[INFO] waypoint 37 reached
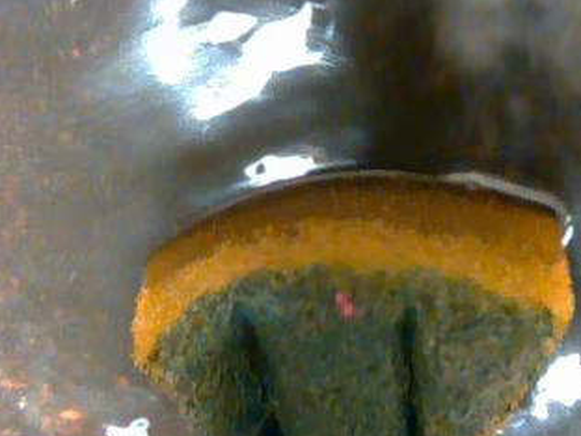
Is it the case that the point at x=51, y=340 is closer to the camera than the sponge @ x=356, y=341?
no

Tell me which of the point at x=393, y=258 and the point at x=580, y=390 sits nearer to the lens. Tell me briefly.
The point at x=393, y=258, by the look of it.

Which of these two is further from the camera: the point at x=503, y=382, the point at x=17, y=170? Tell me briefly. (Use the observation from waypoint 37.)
I'd go with the point at x=17, y=170.

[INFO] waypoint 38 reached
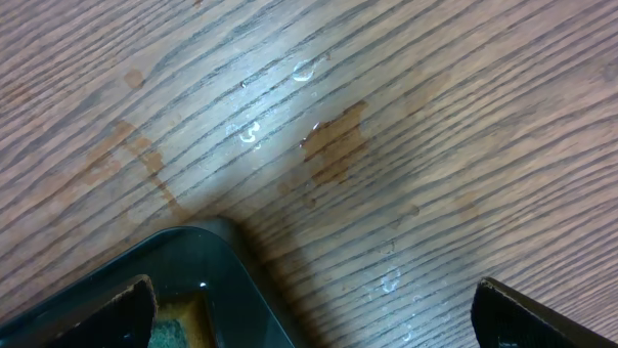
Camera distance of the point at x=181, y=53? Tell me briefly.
Approximately 16.5 cm.

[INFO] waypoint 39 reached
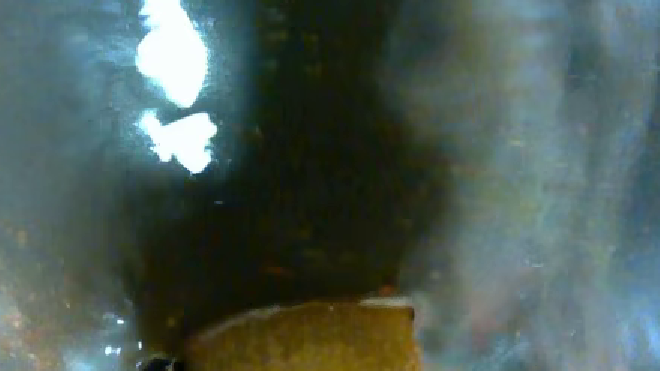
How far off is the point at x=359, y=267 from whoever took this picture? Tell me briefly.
It's 8.3 cm away.

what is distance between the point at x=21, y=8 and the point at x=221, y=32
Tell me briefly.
It comes to 2.7 cm.

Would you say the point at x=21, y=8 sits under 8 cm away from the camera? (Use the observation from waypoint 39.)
yes

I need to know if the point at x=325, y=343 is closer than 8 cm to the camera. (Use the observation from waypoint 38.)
no

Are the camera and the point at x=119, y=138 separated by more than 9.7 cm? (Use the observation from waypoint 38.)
yes

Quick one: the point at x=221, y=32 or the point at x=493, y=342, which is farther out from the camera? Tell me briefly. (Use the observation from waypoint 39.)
Farther: the point at x=493, y=342

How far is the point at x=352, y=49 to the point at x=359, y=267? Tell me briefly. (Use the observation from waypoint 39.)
Just about 3.5 cm.

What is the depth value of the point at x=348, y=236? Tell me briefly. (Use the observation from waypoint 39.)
Around 8.1 cm.

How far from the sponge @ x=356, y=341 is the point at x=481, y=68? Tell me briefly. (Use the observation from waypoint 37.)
Estimated: 3.8 cm.

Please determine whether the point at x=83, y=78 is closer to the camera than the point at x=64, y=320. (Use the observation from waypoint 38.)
no

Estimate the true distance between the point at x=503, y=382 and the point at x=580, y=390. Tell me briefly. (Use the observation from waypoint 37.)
Straight line: 3.3 cm.

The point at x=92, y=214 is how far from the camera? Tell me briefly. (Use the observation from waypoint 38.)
17.8 cm or so.

